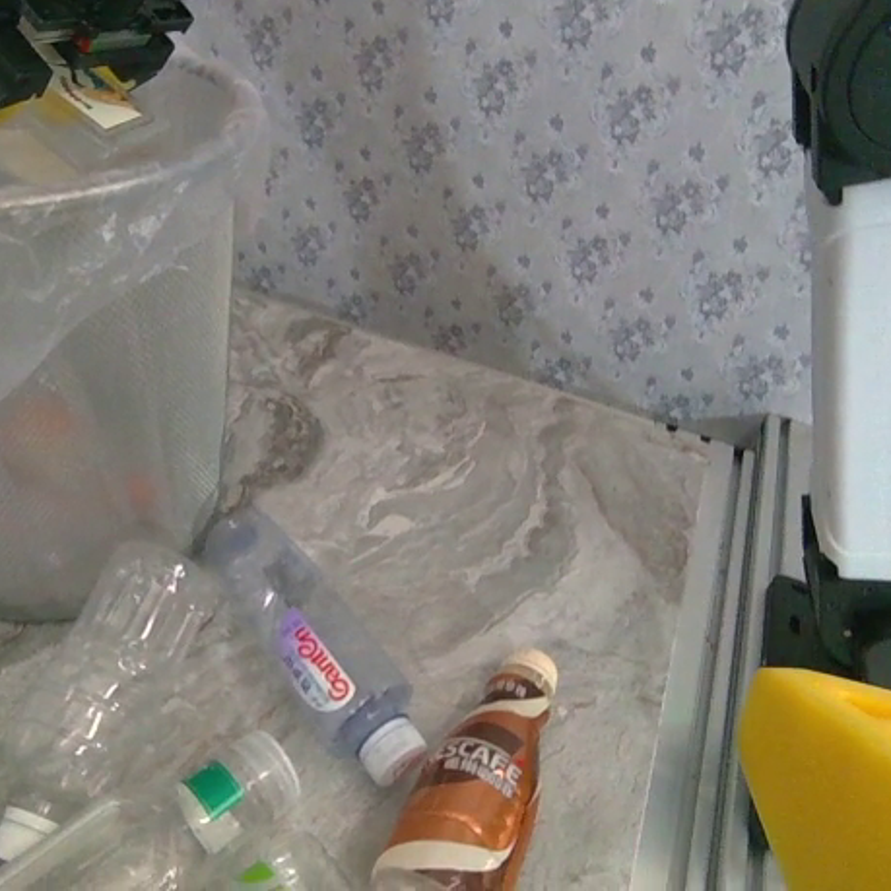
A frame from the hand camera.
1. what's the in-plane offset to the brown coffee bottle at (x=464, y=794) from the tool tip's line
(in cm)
Shift 5.0 centimetres right and 22.5 centimetres down.
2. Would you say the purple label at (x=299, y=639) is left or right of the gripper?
I'm going with left.
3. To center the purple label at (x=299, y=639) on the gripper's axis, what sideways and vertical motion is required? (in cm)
Go 2.9 centimetres left and 20.5 centimetres down.
